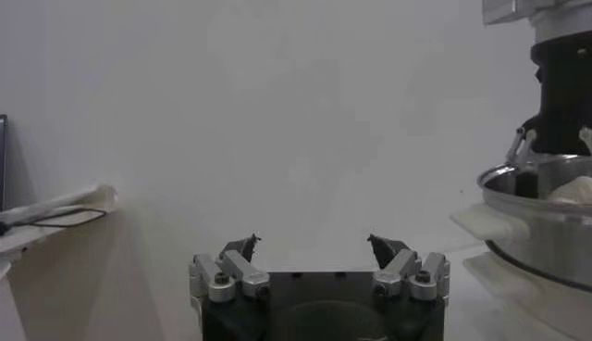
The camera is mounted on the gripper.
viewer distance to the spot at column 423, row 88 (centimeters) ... 65.6
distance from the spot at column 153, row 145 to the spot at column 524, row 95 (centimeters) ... 81.8
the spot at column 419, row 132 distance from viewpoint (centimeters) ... 67.0
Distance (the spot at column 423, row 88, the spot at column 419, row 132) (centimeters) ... 9.5
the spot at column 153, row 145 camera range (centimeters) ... 65.4
